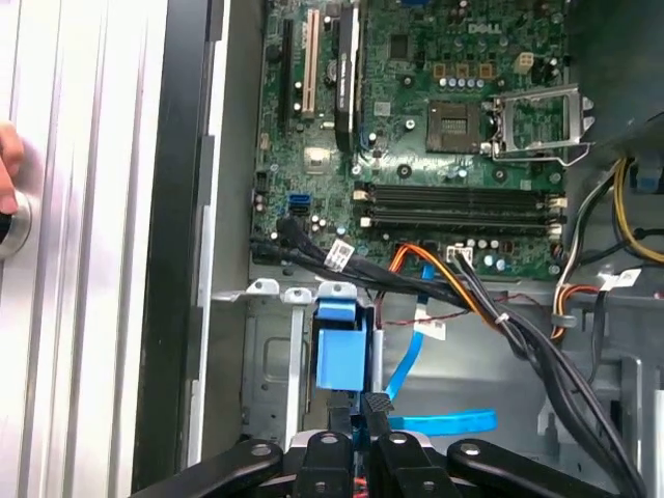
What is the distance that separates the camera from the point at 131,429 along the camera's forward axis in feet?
1.14

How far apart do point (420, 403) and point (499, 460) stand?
9.56 inches

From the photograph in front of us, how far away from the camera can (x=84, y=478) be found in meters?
0.35

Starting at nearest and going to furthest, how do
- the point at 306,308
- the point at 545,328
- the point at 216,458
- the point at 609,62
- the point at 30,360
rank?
the point at 216,458
the point at 306,308
the point at 609,62
the point at 545,328
the point at 30,360

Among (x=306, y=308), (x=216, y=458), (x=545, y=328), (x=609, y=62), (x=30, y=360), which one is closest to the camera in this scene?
(x=216, y=458)

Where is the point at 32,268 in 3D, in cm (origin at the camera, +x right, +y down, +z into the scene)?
(-26.5, 1.3, 36.3)

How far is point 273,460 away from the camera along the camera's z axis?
0.335 feet

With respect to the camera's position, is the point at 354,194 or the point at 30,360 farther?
the point at 30,360

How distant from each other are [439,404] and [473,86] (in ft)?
0.85

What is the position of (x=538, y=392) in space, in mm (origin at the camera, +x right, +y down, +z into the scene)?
(168, 112, 328)

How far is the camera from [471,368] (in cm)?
33.4

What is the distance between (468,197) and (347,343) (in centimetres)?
18.7

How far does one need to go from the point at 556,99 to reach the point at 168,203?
307mm

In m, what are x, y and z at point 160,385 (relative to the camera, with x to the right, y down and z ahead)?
(-0.071, 0.055, 0.172)

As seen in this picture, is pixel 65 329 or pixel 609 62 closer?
pixel 609 62

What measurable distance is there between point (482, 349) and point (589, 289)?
0.301 feet

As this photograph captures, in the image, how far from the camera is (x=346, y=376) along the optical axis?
0.606 feet

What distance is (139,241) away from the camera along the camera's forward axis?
36.0 centimetres

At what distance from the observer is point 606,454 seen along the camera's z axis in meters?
0.20

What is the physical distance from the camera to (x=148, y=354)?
0.568 ft

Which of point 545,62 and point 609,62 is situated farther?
point 545,62

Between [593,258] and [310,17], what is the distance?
0.30 m

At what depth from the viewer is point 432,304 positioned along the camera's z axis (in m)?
0.29
